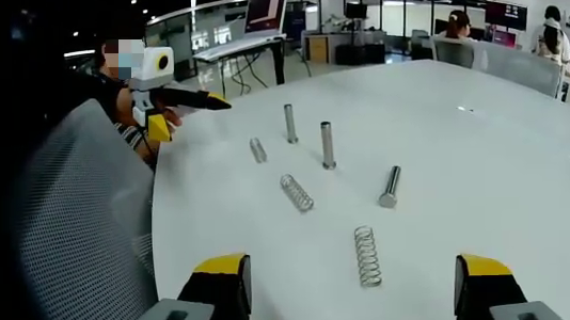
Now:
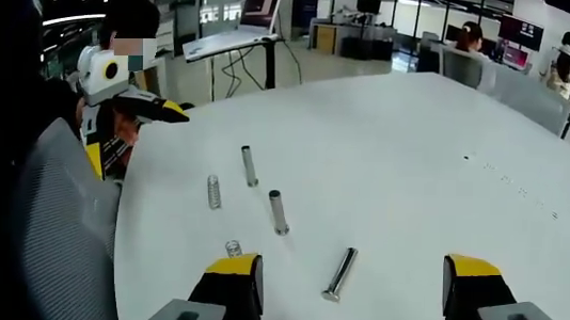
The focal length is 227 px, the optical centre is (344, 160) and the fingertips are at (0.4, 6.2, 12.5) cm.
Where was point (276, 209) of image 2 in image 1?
[326, 139]
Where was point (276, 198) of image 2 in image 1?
[327, 127]
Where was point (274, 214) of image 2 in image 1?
[324, 146]
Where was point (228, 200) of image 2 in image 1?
[272, 155]
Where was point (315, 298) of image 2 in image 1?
[373, 205]
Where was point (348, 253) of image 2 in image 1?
[394, 169]
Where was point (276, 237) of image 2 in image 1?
[325, 171]
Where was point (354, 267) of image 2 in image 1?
[400, 180]
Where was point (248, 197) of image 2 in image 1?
[290, 151]
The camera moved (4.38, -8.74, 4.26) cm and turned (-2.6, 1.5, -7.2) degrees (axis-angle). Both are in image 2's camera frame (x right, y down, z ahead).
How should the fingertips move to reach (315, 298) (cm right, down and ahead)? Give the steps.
Same point in image 1: (373, 205)
Lens distortion: too large to triangulate
Depth ≈ 17.8 cm
Right of the camera ≈ -2.7 cm
Down from the camera ≈ 12.6 cm
Offset = (right, down, depth) − fingertips = (-2.7, 12.6, 17.8) − (0.4, 6.2, 12.5) = (-3.1, 6.4, 5.3) cm
Between the fingers? no
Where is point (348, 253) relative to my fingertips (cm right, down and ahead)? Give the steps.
Same point in image 1: (394, 169)
Lens distortion: small
Corrected for the turn = (394, 169) rotated by (2.6, -1.5, 7.2) degrees = (387, 164)
Parallax in y = 164 − 253 = -89 px
Pixels from centre = 164 − 160 = 4 px
Depth = (focal length × move down − pixels from centre × move ahead) ÷ parallax = (227 × (-8.74) − 4 × 4.26) ÷ (-89) = (-1983.98 − 17.04) ÷ (-89) = -2001.02 ÷ (-89) = 22.5 cm
Right of the camera ≈ 0.4 cm
Down from the camera ≈ 9.8 cm
Offset = (right, down, depth) − fingertips = (0.4, 9.8, 22.5) − (0.4, 6.2, 12.5) = (0.0, 3.6, 10.0) cm
Between the fingers? no
